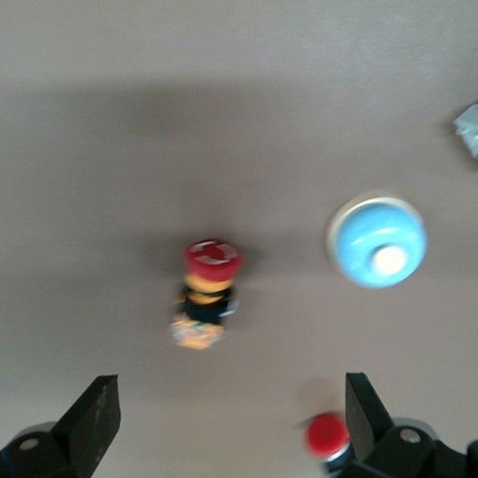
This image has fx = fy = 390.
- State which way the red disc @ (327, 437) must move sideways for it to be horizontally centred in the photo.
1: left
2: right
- 1: left
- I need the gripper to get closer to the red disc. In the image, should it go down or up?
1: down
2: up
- 1: down
